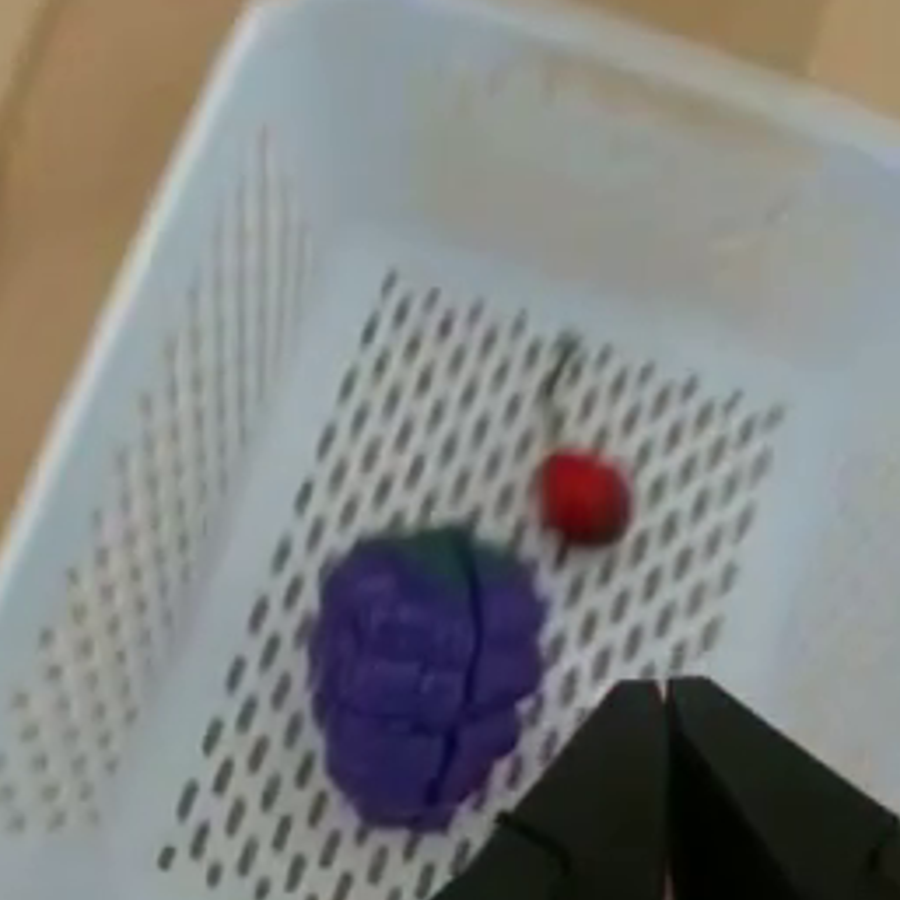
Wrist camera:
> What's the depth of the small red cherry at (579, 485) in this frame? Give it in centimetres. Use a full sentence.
The small red cherry at (579, 485) is at a depth of 25.8 cm.
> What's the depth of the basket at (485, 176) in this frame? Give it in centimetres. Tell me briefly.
The basket at (485, 176) is at a depth of 25.6 cm.
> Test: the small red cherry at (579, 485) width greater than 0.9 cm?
Yes.
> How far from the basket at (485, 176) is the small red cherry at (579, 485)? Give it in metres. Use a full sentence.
The vector from the small red cherry at (579, 485) to the basket at (485, 176) has a length of 0.073 m.
